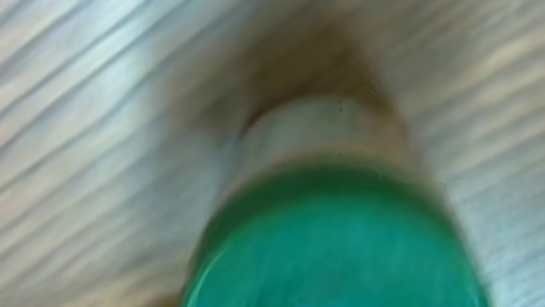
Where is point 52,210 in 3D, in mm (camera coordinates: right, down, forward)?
(-73, 19, 206)

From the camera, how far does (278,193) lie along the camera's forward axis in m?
0.12

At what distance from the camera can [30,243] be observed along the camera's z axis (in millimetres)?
211

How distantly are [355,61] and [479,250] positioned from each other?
0.08m

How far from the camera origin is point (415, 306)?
10.8 centimetres

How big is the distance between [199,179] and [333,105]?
5.1cm

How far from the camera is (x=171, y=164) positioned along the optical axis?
199 mm

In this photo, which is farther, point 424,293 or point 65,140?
point 65,140

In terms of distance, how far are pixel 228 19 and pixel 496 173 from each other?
101mm

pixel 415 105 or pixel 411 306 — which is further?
pixel 415 105

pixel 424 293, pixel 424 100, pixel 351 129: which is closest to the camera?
pixel 424 293

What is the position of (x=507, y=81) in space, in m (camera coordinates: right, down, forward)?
(0.075, -0.023, 0.184)

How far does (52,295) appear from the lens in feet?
0.71

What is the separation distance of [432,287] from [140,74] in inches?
4.65

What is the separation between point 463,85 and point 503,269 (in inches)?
2.74

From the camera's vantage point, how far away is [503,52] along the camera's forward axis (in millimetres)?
181

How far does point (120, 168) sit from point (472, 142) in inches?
4.56

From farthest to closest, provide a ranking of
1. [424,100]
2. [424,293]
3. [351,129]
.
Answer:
[424,100]
[351,129]
[424,293]

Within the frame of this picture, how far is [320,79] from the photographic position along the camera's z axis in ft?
0.61

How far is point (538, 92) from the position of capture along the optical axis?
184 mm

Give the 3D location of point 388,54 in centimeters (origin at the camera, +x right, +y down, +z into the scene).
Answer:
(3.6, -3.1, 18.3)

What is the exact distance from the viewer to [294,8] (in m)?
0.18

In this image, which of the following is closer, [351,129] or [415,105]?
[351,129]
